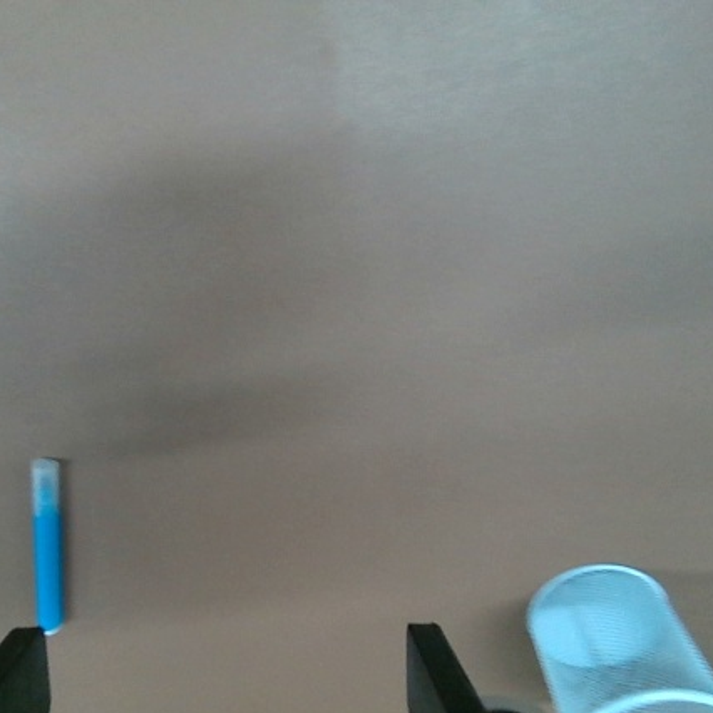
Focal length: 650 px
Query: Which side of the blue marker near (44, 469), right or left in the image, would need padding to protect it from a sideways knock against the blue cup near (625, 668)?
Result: right
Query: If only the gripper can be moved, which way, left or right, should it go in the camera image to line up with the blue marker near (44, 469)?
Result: left
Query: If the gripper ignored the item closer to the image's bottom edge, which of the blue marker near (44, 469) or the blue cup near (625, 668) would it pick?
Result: the blue marker
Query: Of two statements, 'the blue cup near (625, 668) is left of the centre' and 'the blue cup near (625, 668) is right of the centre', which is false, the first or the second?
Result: the first
